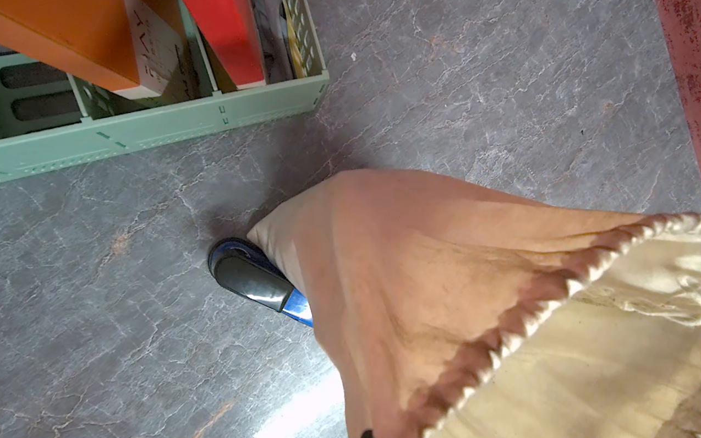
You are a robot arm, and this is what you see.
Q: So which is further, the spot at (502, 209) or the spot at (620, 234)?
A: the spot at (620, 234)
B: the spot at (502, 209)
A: B: the spot at (502, 209)
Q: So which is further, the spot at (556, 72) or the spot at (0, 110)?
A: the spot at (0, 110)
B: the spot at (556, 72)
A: B: the spot at (556, 72)
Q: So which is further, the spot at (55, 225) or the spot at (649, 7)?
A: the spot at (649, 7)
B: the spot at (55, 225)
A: A: the spot at (649, 7)
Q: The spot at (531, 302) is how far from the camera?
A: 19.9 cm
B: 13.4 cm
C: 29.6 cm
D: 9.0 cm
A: D: 9.0 cm
